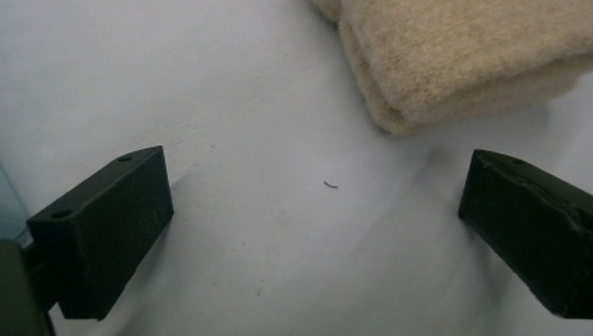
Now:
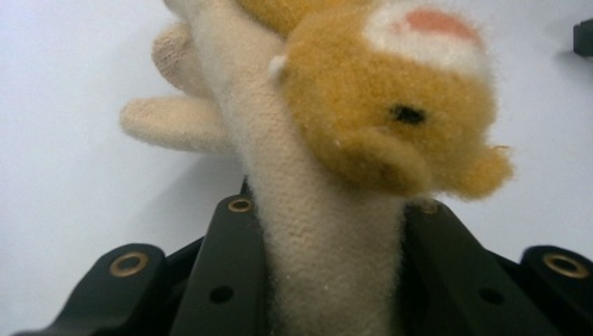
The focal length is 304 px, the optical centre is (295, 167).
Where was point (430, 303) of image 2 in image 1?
out of view
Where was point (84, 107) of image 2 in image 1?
out of view
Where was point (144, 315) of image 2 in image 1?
on the gripper
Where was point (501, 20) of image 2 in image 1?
out of view
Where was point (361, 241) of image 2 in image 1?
out of view
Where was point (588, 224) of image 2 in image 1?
out of view
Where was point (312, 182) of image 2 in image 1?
out of view
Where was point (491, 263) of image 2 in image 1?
on the gripper
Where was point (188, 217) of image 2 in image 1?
out of view
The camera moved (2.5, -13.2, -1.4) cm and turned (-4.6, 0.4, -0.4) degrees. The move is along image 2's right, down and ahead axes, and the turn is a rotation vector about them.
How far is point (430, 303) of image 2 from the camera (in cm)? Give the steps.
In image 1: out of view, so can't triangulate
Estimated depth ≈ 6.0 cm
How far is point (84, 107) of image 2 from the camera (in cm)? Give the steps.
In image 1: out of view, so can't triangulate
Estimated depth ≈ 16.6 cm
